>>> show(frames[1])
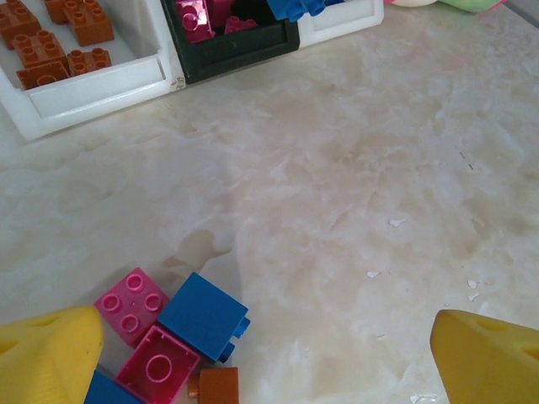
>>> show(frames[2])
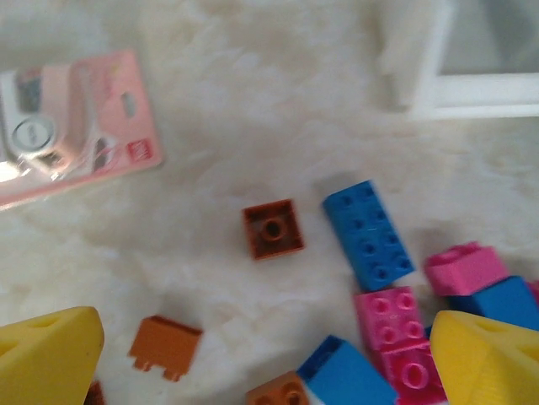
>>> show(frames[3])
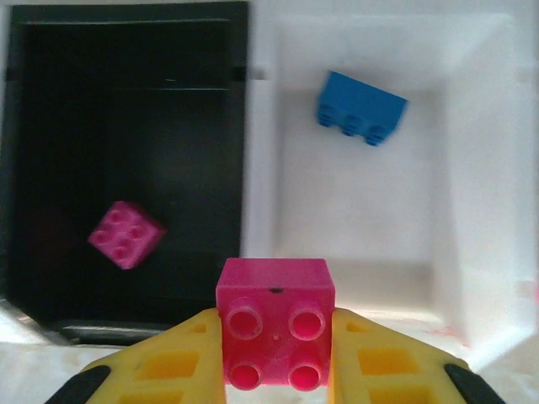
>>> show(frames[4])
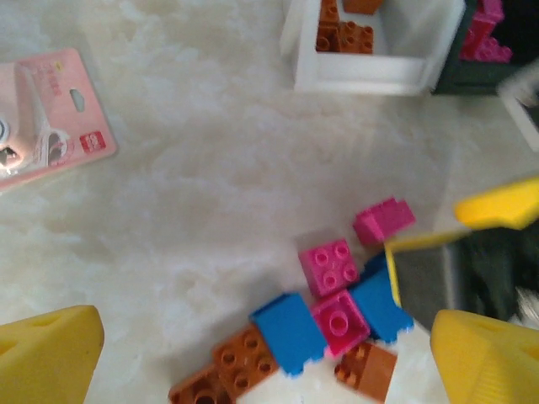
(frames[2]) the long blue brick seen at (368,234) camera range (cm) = 20.4
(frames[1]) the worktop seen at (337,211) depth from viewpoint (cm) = 26.4
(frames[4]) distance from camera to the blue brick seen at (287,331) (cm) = 20.0
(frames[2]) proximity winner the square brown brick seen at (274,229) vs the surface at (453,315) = surface at (453,315)
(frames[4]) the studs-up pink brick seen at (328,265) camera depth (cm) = 22.8
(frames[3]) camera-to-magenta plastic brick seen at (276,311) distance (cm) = 8.5
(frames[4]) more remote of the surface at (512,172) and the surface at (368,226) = surface at (512,172)
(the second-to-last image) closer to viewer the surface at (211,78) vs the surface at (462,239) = surface at (462,239)
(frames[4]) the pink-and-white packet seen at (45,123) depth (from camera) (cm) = 23.4
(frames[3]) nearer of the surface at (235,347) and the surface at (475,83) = surface at (235,347)
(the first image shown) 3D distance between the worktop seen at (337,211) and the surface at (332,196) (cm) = 1.3
